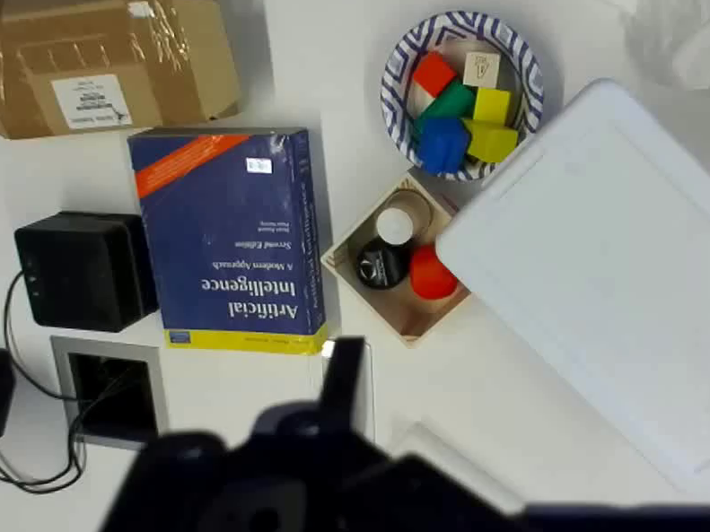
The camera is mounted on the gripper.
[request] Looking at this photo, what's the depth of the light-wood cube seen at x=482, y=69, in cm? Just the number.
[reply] 60.9
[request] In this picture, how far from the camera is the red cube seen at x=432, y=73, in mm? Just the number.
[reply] 628
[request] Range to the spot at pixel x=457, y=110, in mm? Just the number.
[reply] 624
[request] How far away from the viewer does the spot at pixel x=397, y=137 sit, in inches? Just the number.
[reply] 25.3
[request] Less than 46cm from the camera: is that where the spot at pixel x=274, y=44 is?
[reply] Nope
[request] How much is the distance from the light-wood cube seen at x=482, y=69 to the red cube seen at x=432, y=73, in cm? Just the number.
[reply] 4.8
